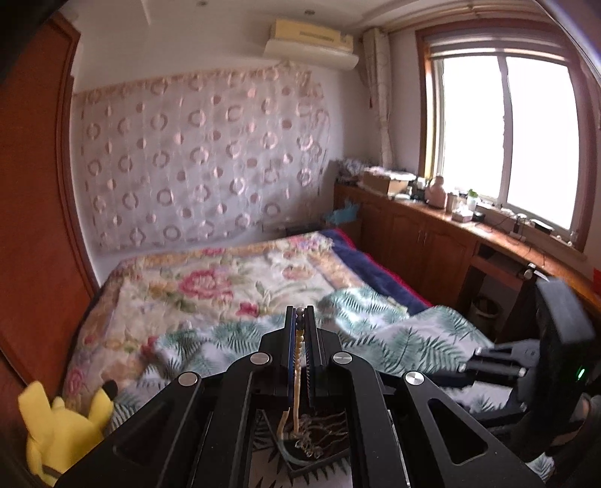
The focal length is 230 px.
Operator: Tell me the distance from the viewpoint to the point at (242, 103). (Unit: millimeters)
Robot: about 1579 mm
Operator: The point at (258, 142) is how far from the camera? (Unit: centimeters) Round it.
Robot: about 178 cm
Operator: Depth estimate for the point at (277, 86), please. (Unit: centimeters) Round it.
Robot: about 161 cm
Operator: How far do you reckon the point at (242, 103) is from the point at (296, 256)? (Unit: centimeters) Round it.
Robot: about 138 cm
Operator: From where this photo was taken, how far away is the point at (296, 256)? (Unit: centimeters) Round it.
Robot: about 129 cm
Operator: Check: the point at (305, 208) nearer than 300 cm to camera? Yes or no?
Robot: yes
